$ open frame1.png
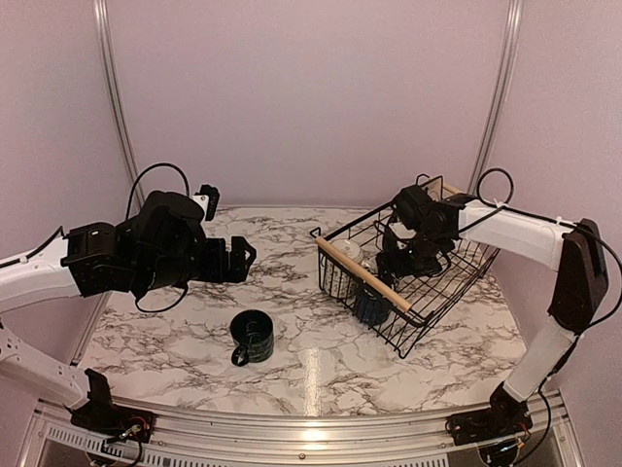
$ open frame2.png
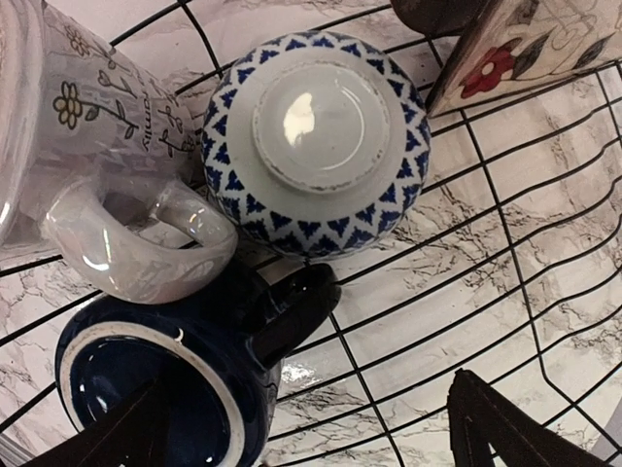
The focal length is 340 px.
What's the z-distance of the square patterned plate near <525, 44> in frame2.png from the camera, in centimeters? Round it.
Roughly 12 centimeters from the viewpoint.
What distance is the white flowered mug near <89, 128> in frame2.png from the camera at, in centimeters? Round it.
I'd say 7 centimeters.
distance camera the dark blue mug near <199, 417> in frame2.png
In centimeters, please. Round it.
Roughly 9 centimeters from the viewpoint.
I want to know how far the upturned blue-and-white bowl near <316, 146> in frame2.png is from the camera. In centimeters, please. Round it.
The camera is 11 centimeters from the upturned blue-and-white bowl near <316, 146> in frame2.png.
